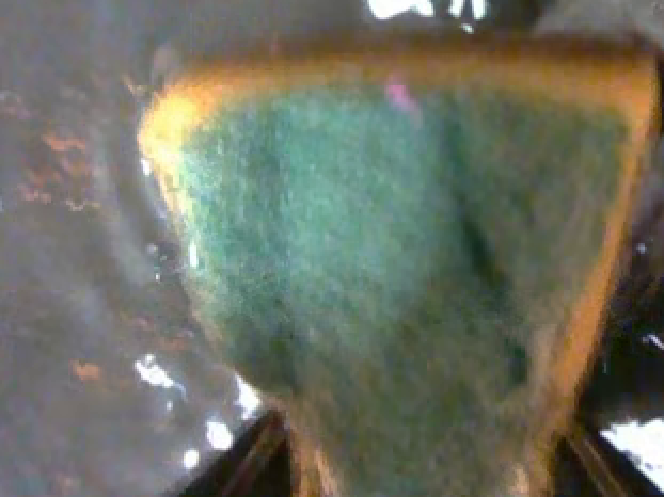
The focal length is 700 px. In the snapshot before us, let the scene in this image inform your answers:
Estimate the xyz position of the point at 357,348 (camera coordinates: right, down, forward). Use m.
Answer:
(0.003, 0.011, 0.080)

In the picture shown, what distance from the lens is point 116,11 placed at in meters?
0.095

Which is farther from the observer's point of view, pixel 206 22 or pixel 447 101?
pixel 206 22

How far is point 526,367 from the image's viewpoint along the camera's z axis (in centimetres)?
7.9

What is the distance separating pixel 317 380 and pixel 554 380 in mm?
28

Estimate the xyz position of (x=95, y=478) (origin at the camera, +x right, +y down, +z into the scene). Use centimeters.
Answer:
(-4.0, 4.0, 13.0)

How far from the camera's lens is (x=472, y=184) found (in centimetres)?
7.3

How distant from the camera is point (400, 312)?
0.078 meters

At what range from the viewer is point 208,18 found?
9.2 centimetres

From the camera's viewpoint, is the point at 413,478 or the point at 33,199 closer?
the point at 413,478

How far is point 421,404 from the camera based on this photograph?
81 millimetres

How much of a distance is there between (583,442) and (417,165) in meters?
0.039

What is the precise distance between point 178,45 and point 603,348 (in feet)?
0.237

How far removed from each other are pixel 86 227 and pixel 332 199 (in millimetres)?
50

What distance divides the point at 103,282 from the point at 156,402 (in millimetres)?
22

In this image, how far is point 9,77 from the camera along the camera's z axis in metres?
0.102

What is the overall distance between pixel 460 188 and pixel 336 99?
1.6cm

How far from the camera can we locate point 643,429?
0.100 metres

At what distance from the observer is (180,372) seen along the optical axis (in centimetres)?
11.6

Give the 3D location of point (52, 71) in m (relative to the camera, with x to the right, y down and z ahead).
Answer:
(-0.039, -0.025, 0.101)
